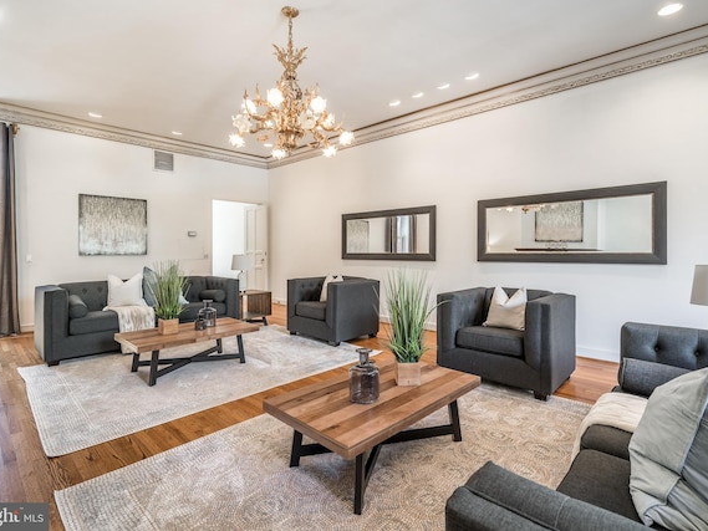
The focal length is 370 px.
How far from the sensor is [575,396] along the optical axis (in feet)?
9.60

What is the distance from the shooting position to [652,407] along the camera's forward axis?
110cm

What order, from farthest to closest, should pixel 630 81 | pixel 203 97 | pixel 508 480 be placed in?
pixel 203 97
pixel 630 81
pixel 508 480

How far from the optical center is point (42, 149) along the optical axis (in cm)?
534

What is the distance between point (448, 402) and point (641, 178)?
3219 millimetres

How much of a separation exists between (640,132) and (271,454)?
170 inches

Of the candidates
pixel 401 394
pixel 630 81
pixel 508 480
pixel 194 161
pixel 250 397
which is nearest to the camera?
pixel 508 480

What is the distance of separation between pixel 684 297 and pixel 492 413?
7.68 ft

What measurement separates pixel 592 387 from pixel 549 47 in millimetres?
3183

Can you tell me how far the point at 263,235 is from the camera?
7887 millimetres

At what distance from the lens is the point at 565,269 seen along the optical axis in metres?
4.06

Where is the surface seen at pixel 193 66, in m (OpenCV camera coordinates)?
(-1.70, -2.12, 3.95)

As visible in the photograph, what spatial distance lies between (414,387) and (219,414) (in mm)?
1480

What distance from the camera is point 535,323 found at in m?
2.81

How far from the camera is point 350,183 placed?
6.32 meters

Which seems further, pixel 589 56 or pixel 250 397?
pixel 589 56

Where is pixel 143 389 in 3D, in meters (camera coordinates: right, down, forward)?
(-1.77, 1.05, 3.14)

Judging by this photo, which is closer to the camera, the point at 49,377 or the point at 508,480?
the point at 508,480

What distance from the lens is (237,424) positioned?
8.25ft

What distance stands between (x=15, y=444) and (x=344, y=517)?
6.94ft

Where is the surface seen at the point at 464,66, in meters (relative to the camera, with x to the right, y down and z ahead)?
(1.19, -2.14, 3.92)

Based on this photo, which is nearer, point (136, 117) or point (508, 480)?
point (508, 480)

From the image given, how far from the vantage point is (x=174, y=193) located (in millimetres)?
6685
